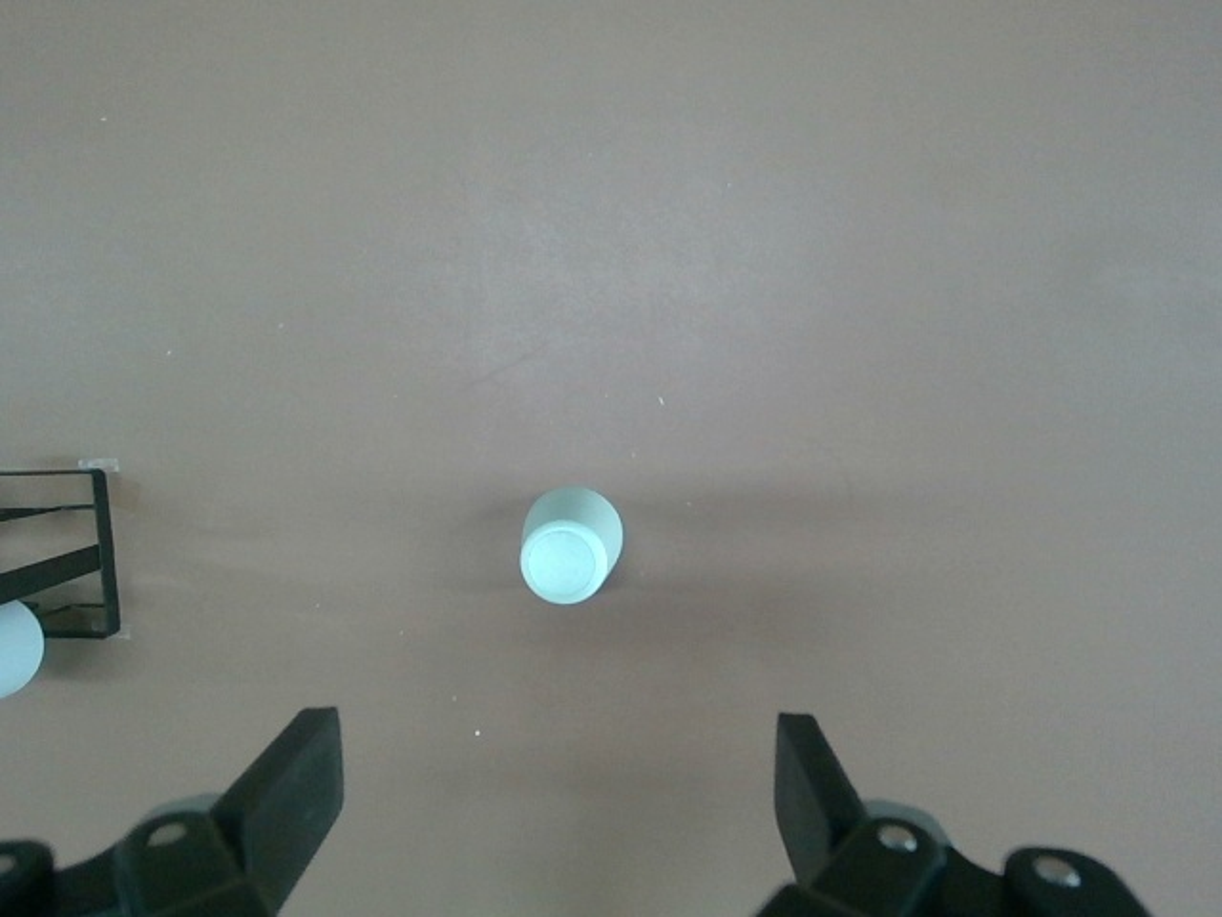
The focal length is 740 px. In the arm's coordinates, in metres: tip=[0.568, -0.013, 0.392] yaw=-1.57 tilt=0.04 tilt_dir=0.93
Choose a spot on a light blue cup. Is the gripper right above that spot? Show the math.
Light blue cup: pixel (575, 530)
Where the gripper would land: (612, 491)
Offset right in the picture ~ -0.022 m
Offset up in the picture ~ -0.014 m
Picture right, in the arm's axes = (cos(yaw), sin(yaw)) = (cos(-1.57), sin(-1.57)) = (0.001, -1.000)
Picture up, in the arm's axes = (-sin(yaw), cos(yaw)) = (1.000, 0.001)
Move = offset right * picture right + offset up * picture up = -0.022 * (0.001, -1.000) + (-0.014) * (1.000, 0.001) = (-0.014, 0.022) m
Goal = tip + move = (0.568, -0.013) + (-0.014, 0.022) = (0.554, 0.009) m
Distance to move = sqrt((-0.014)**2 + 0.022**2) = 0.026 m
Lined up (within 0.02 m)? 0.026 >= 0.02, so no
